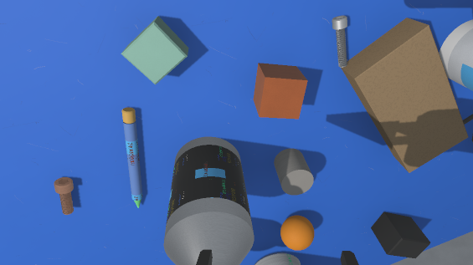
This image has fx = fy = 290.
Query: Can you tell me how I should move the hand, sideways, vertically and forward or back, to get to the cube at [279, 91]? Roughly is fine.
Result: Right 1 cm, up 3 cm, forward 14 cm.
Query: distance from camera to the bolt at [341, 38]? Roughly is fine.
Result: 25 cm.
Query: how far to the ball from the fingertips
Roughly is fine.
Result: 22 cm.
